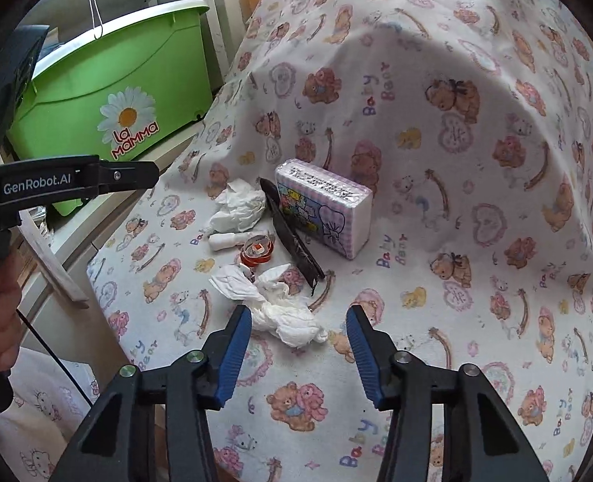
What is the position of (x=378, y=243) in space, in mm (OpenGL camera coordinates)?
(64, -2, -178)

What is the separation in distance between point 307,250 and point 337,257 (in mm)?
26

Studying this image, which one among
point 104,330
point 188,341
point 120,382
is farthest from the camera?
point 104,330

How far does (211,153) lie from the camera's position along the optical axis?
0.809ft

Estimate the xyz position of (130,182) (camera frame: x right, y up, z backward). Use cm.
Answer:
(-10.4, 3.7, -12.1)

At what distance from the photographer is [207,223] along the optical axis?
21.2 cm

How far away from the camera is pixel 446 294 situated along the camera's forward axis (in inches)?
5.55

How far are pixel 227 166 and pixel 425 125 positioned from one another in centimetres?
19.4

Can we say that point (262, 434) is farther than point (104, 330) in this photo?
No

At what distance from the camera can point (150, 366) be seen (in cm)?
13.3

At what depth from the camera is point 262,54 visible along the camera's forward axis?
21.0 cm

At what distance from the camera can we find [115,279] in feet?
0.639

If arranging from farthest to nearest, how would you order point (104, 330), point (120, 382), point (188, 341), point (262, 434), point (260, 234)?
point (104, 330)
point (260, 234)
point (188, 341)
point (262, 434)
point (120, 382)

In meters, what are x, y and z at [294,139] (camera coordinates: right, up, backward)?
(-0.002, 0.090, -0.199)

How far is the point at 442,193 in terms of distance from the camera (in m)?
0.148

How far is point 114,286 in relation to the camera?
0.189 meters

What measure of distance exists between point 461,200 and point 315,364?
15.2cm

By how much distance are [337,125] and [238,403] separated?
20.3cm

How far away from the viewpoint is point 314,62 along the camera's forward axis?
6.01 inches

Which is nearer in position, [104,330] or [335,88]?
[335,88]

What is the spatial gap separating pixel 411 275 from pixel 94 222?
1.390 ft

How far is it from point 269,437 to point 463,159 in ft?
0.697

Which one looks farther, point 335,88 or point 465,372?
point 335,88
